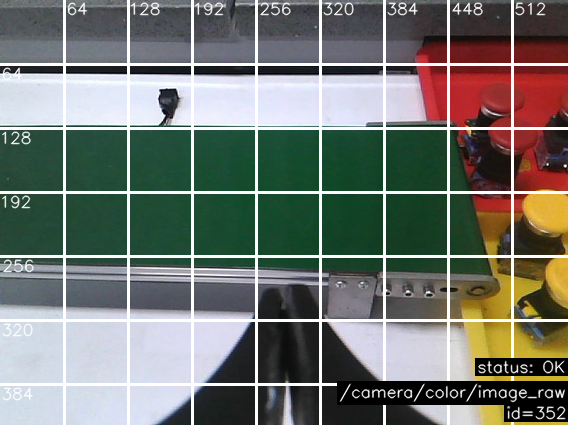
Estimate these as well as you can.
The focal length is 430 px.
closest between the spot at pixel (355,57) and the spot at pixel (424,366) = spot at pixel (424,366)
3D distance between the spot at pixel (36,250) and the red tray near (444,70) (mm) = 467
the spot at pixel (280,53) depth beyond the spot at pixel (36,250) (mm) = 212
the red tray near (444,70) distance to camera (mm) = 525
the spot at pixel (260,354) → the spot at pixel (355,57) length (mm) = 504
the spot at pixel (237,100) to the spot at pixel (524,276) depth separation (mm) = 172
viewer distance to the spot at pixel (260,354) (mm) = 80
